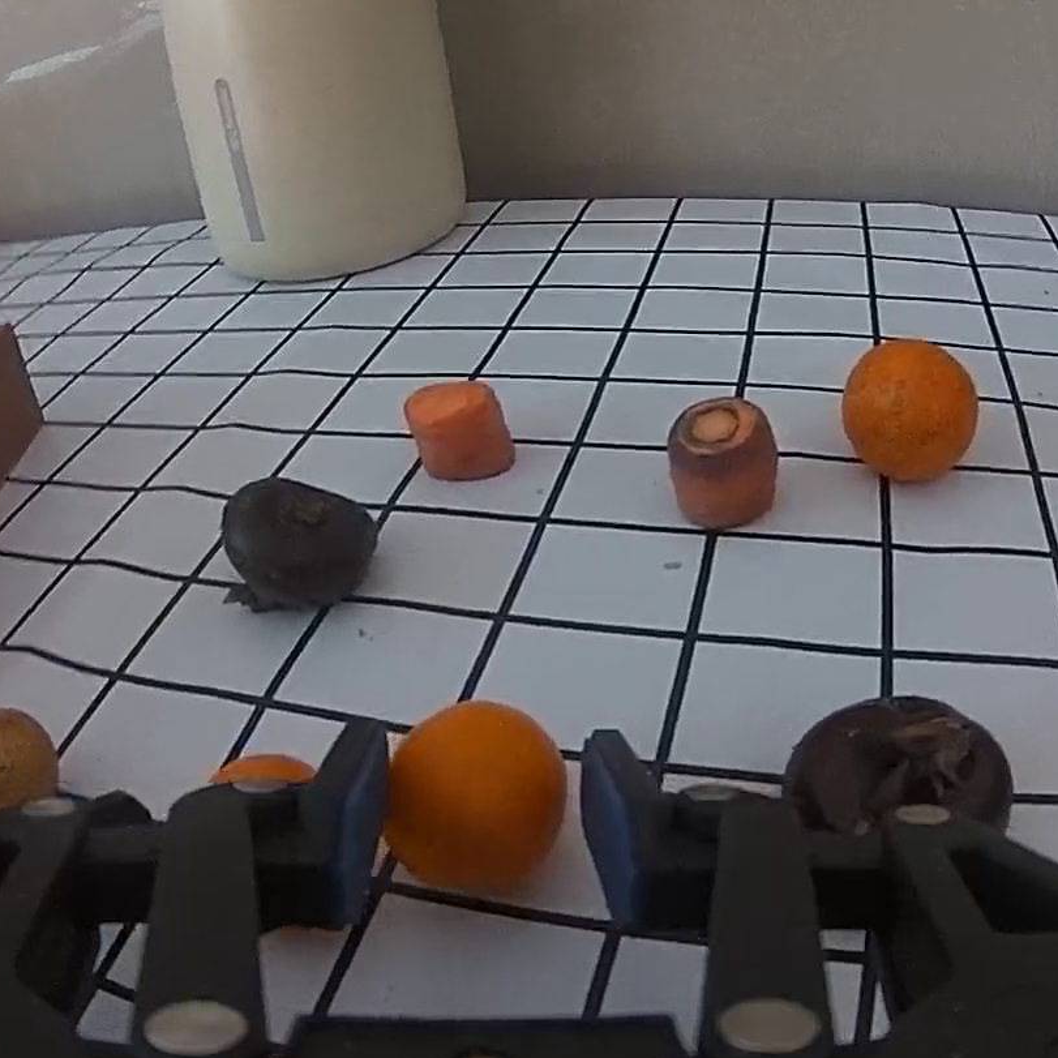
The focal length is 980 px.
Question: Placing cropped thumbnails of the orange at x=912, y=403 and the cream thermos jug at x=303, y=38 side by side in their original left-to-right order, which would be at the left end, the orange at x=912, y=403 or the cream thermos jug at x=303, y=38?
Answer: the cream thermos jug

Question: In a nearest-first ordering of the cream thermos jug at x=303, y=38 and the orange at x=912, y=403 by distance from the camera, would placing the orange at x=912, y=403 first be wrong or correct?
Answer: correct

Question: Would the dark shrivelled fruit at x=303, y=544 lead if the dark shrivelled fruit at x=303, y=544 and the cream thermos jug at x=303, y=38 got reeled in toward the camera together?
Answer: yes

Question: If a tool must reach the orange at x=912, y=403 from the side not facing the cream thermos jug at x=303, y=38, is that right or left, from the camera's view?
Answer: right

